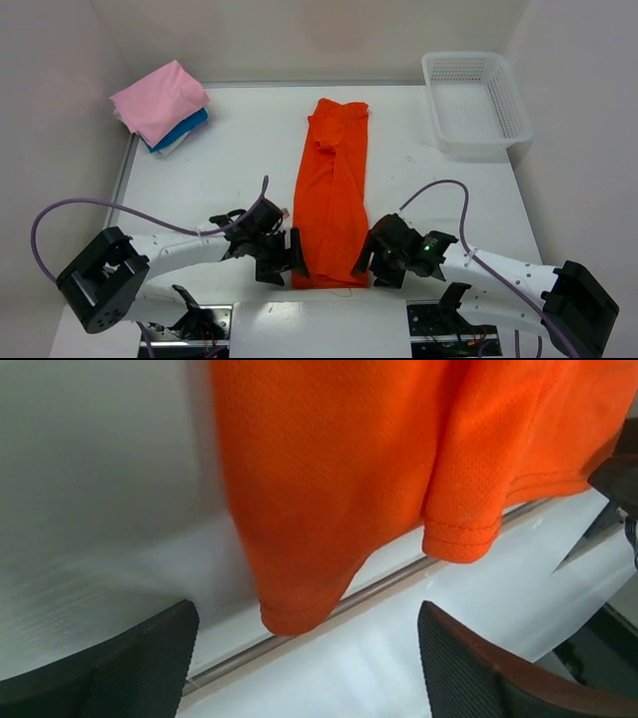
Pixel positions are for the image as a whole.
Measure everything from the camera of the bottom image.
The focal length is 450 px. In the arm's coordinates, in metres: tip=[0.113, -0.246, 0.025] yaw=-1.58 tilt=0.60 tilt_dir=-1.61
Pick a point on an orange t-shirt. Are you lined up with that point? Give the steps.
Orange t-shirt: pixel (414, 414)
Going straight down, the gripper lands at: (300, 601)
Offset right in the picture ≈ 0.046 m
Offset up in the picture ≈ 0.051 m
Picture right, in the arm's axes = (cos(yaw), sin(yaw)) = (cos(-1.58), sin(-1.58)) = (-0.009, -1.000)
Picture up, in the arm's axes = (-sin(yaw), cos(yaw)) = (1.000, -0.009)
Move = offset right × picture right + offset up × picture up = 0.046 × (-0.009, -1.000) + 0.051 × (1.000, -0.009) = (0.051, -0.046) m
New position = tip + move = (0.113, -0.246) + (0.051, -0.046) = (0.164, -0.292) m
Length of the move = √(0.051² + (-0.046)²) = 0.069 m
Lined up (within 0.02 m)? 0.069 ≥ 0.02, so no
